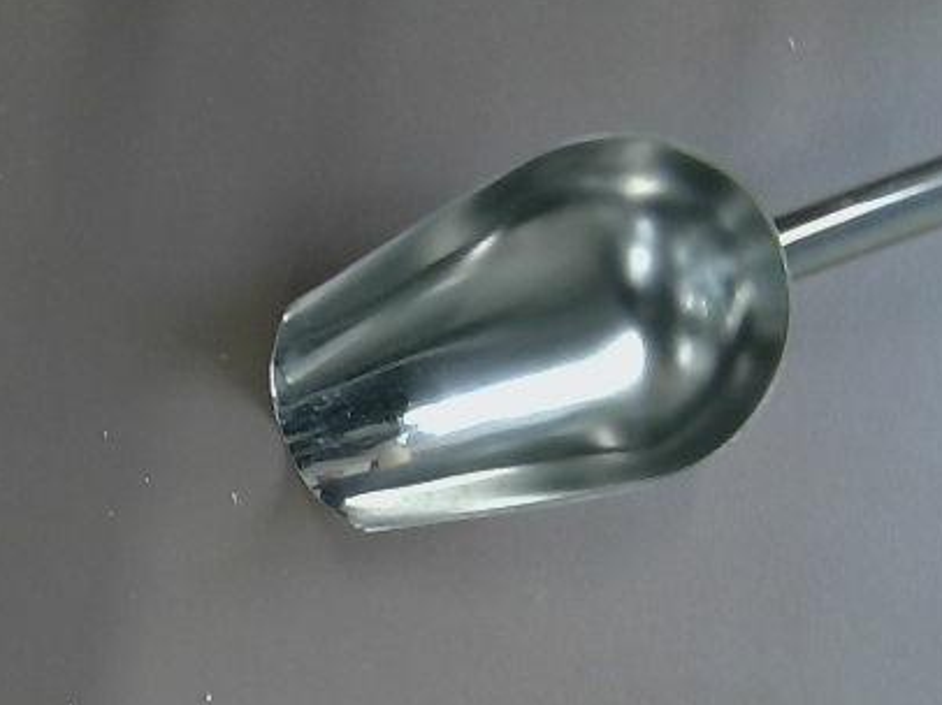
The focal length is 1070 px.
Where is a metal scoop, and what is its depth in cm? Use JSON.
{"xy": [560, 342], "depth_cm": 31.6}
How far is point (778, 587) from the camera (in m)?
0.35
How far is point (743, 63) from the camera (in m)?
0.34
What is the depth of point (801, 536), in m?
0.35
